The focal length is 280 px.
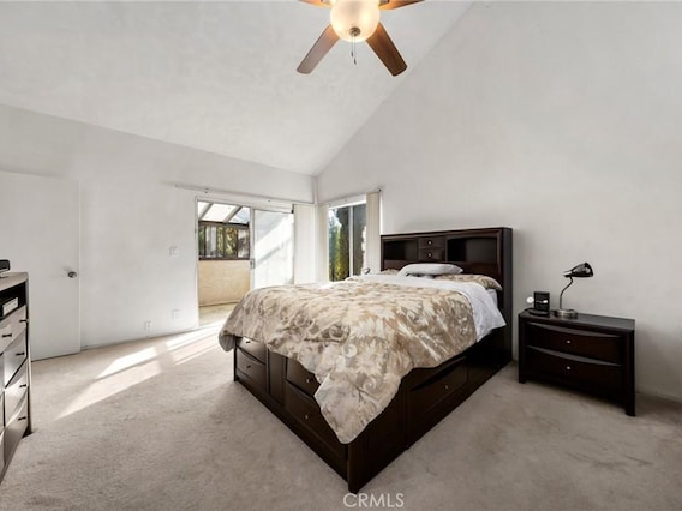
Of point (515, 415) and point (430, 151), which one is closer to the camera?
point (515, 415)

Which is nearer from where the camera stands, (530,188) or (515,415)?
(515,415)

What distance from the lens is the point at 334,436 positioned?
1507mm

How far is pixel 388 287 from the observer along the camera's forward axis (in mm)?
2608

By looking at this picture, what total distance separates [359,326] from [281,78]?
10.9 feet

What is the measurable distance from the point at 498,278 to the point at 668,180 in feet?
4.73

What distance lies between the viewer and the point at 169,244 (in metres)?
4.06

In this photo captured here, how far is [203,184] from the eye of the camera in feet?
14.1

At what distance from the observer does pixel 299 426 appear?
5.86 feet

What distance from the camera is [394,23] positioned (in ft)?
10.4

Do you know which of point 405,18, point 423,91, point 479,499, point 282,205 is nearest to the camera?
point 479,499

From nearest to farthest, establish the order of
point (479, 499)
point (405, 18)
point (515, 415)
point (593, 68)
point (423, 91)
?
point (479, 499)
point (515, 415)
point (593, 68)
point (405, 18)
point (423, 91)

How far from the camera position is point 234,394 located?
2.38m

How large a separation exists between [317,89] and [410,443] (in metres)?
3.97

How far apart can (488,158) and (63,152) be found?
4.85 m

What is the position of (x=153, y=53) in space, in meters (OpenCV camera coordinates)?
(-1.86, -2.01, 2.86)

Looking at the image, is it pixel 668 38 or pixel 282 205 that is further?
pixel 282 205

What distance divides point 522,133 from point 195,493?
3852 mm

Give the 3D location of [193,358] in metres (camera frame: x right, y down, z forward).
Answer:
(-1.64, 1.15, 3.22)

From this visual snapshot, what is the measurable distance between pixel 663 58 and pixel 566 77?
0.63 meters

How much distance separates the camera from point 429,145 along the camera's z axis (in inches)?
146

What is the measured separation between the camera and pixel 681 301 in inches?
84.5

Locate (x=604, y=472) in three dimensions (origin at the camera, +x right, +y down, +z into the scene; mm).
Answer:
(1393, 1144, 1460)
